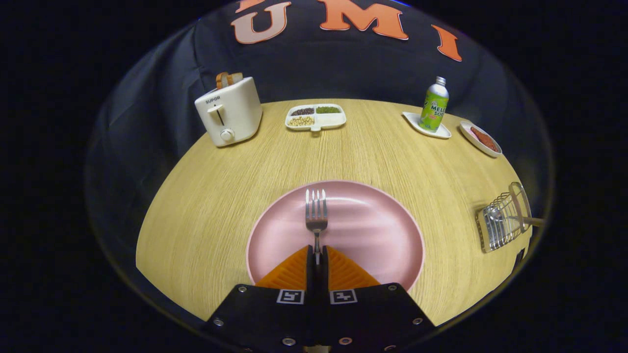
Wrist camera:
How far is the fork at (x=316, y=213) from where the picture was taken in centimeters? 19.6
Relative to the camera, is the pink plate at (x=393, y=245) nearer than the desk at (x=382, y=157)? Yep.
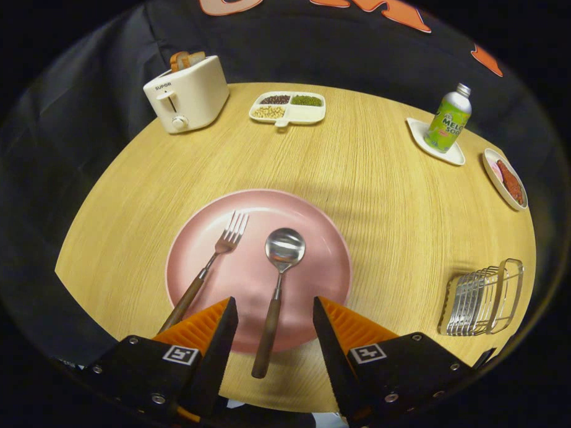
How far is the fork at (x=227, y=241) from where the picture was taken in centimeters? 23.8
Relative to the camera, is the surface at (x=221, y=208) nearer than the divided snack tray at (x=287, y=107)? Yep.
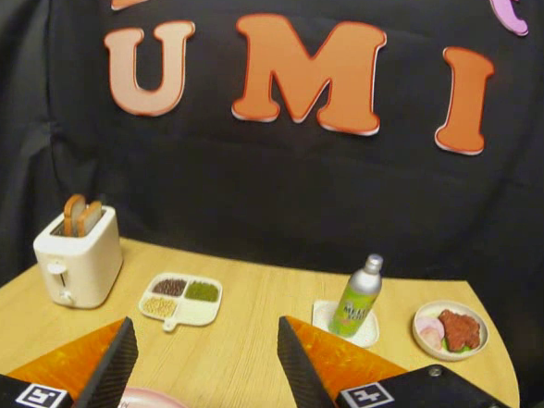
How far is the white toaster at (x=80, y=260) from where the picture was taken in centimeters? 44.9
Relative to the camera, is the divided snack tray at (x=180, y=299) nearer than the green bottle at (x=358, y=299)? Nope.
